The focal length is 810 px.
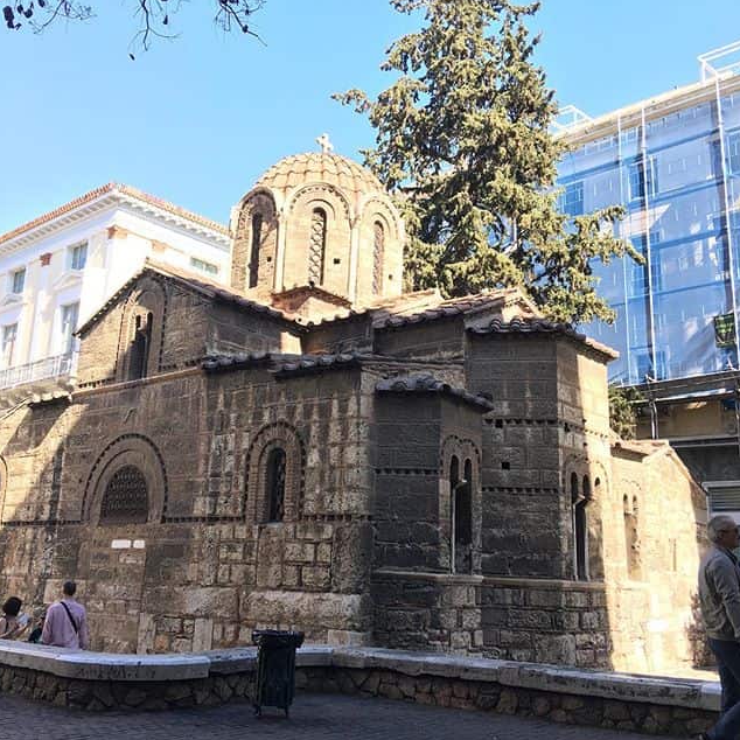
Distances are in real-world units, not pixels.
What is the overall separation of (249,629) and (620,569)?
537 cm

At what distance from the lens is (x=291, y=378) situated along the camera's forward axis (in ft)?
33.7

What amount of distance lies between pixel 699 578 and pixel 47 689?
4.75 m

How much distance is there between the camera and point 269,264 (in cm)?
1451

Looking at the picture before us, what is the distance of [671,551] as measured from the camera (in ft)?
48.7

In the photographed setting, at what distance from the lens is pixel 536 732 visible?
5723mm

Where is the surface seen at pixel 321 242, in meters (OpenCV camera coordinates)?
(-0.88, -2.32, 14.70)

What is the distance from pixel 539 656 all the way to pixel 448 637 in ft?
5.67

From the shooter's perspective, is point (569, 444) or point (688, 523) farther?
point (688, 523)

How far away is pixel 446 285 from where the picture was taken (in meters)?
18.8

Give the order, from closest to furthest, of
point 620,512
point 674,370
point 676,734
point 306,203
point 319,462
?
point 676,734, point 319,462, point 620,512, point 306,203, point 674,370

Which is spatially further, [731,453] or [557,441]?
[731,453]

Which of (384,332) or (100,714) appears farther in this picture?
(384,332)

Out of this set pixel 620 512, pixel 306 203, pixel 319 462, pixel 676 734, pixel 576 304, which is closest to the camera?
pixel 676 734

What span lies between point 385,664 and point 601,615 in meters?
4.61

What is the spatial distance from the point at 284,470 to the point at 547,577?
3.56m

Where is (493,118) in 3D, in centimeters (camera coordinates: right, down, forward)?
(289, -591, 1905)

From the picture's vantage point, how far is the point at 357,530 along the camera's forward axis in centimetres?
919

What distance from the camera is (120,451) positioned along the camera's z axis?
40.3ft

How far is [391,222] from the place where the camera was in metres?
15.6

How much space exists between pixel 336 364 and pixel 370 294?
531cm

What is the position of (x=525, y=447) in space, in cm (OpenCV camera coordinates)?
(205, 102, 1066)

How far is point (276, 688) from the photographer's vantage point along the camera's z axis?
604 cm
